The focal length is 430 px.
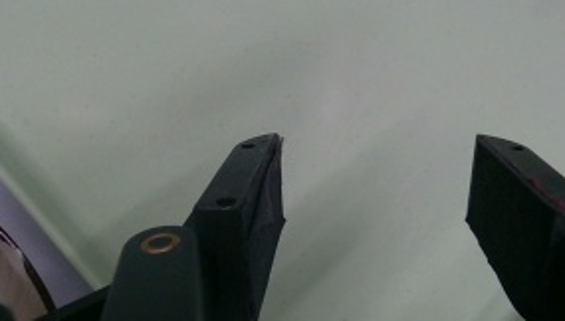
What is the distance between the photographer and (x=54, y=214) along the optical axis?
0.481 ft

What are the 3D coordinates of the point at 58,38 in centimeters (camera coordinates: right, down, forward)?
(-8.0, -4.4, 16.4)

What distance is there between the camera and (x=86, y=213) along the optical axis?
148mm

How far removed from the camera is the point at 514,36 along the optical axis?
0.180 metres

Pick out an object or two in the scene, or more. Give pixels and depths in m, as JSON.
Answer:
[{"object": "tray floor", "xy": [332, 38], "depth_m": 0.173}]

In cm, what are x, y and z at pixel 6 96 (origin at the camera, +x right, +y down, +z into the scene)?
(-9.2, -2.2, 15.7)

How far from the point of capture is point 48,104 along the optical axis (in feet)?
0.516

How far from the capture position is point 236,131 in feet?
0.523

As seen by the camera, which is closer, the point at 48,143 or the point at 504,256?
the point at 504,256

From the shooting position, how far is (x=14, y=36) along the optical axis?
16.3 centimetres

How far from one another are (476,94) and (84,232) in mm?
155

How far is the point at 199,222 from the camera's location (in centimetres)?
7.7

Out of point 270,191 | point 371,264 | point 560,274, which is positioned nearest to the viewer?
point 560,274

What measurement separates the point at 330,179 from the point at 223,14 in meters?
0.078

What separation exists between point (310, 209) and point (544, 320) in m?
0.090

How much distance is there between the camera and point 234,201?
0.079 metres

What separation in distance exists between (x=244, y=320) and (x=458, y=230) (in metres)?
0.103

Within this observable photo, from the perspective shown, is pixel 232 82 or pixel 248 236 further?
pixel 232 82
